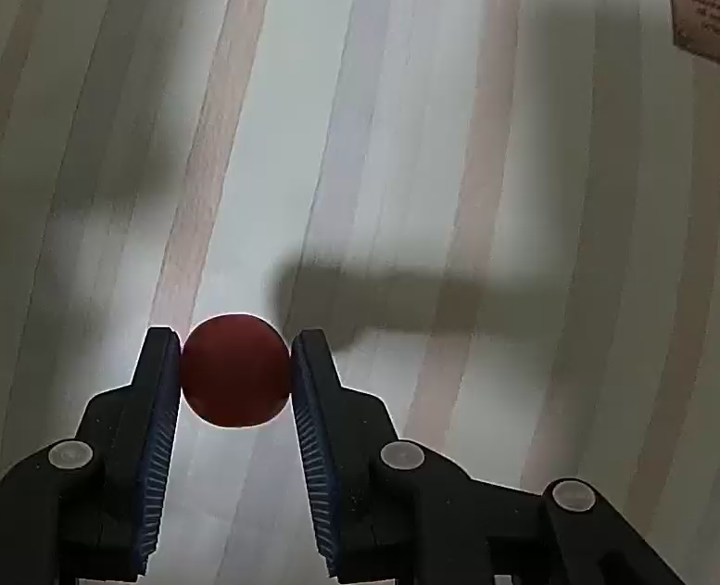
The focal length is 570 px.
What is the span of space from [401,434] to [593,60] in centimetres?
13.6

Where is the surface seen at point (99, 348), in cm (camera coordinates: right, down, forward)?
(-8.5, 2.0, 17.6)

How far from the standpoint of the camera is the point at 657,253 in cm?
17.3

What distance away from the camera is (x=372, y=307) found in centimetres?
17.4

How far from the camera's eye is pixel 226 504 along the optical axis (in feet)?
0.579

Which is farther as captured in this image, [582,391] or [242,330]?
[582,391]

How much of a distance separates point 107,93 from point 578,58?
163 millimetres

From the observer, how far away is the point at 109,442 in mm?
78

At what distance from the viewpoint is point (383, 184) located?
17.4 centimetres

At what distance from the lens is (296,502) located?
176 mm

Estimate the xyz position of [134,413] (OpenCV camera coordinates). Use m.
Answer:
(-0.034, 0.020, 0.084)

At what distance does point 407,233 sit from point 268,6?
0.088m

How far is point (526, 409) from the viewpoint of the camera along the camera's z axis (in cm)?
17.5

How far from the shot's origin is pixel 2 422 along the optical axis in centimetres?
17.7

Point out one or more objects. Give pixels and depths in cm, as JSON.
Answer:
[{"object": "red fruit", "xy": [235, 373], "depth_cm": 11.8}]

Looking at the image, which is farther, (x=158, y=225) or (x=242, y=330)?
(x=158, y=225)

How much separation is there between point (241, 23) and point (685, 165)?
0.161m
